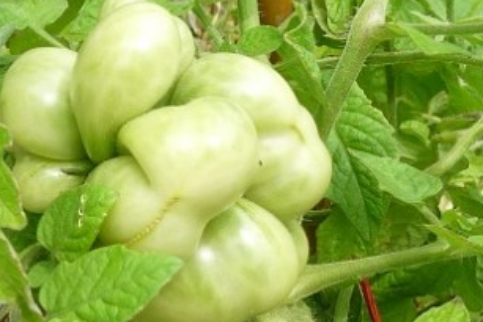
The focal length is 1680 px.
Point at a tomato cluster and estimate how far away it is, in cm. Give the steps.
Location: (172, 159)
Edge pixels: (57, 47), (294, 281)
Size in pixels = √((294 - 57)² + (281 - 47)²) = 333 px
Physical size ≈ 8.8 cm
Distance = focal length × physical size / size in pixels = 1680 × 8.8 / 333 = 44.4 cm
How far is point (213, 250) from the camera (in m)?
0.441
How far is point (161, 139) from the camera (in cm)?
42.0
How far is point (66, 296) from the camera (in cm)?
41.4
